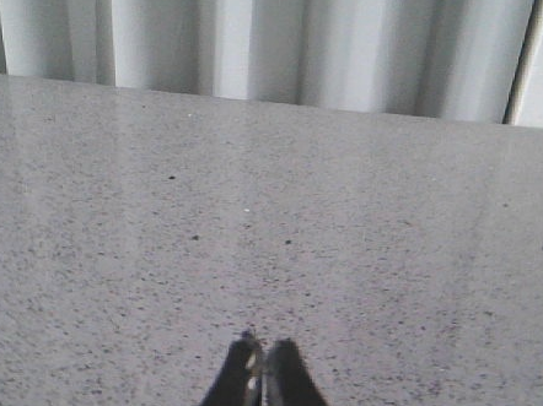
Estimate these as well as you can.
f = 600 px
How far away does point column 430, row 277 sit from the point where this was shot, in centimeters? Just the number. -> 36.3
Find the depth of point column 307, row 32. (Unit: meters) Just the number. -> 0.634
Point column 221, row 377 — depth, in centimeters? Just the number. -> 9.6
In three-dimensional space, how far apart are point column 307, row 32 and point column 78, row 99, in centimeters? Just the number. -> 24.6
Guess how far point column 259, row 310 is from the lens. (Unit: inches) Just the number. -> 12.7
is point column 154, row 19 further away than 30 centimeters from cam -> yes
